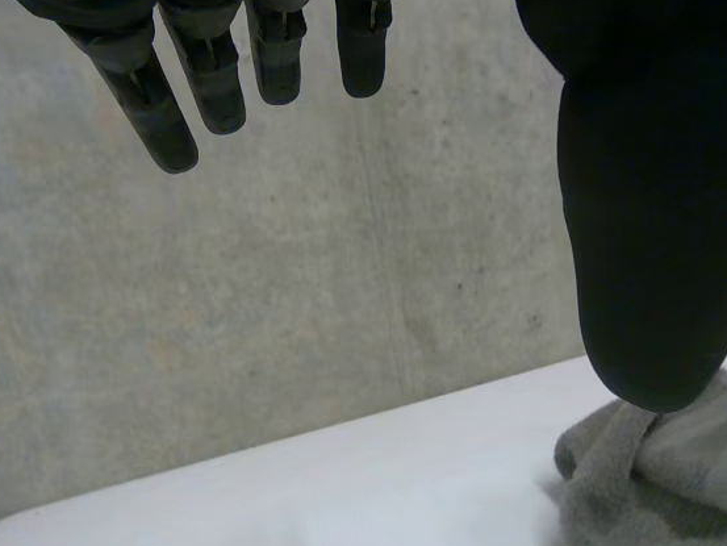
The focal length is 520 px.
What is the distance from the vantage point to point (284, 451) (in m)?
0.658

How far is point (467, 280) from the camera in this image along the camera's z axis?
0.739 meters

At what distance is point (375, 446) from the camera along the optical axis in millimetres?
631

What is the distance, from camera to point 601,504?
0.395m

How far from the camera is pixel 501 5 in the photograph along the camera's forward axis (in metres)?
0.709

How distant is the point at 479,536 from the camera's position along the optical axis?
1.439 feet

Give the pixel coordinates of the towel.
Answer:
(686, 500)

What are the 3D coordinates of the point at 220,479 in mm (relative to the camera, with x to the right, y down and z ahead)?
(-173, 250, 620)

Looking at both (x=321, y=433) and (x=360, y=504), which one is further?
(x=321, y=433)

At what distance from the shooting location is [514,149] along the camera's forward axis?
2.411ft

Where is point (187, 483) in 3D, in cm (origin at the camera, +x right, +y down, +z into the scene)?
(-21.4, 25.7, 62.4)

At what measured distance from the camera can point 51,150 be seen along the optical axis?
0.605 m

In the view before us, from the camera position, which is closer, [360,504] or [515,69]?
[360,504]

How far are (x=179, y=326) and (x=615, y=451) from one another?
50.9 centimetres

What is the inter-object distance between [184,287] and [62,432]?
23.0 centimetres

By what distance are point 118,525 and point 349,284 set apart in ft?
1.266

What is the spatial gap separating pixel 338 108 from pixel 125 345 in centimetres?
40.0

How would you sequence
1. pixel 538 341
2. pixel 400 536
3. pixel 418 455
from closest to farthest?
pixel 400 536, pixel 418 455, pixel 538 341
